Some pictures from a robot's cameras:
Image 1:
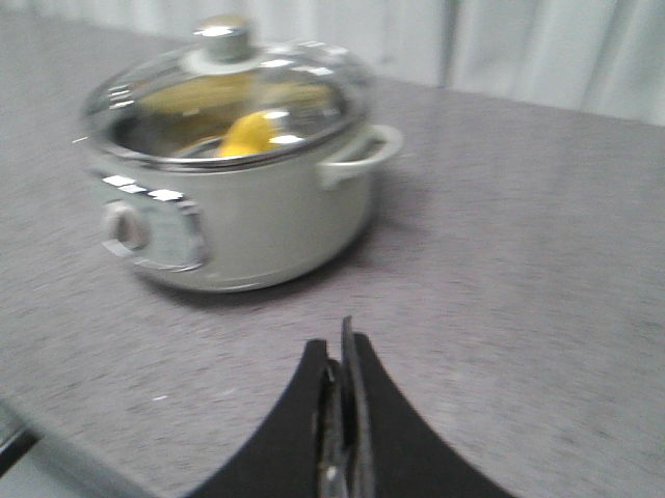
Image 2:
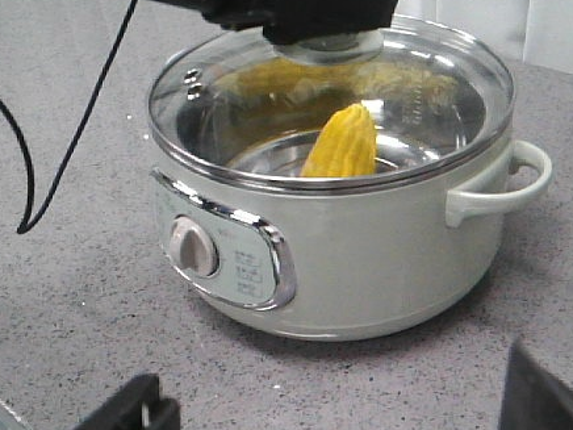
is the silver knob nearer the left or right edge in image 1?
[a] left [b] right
[a] left
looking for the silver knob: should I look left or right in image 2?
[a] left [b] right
[a] left
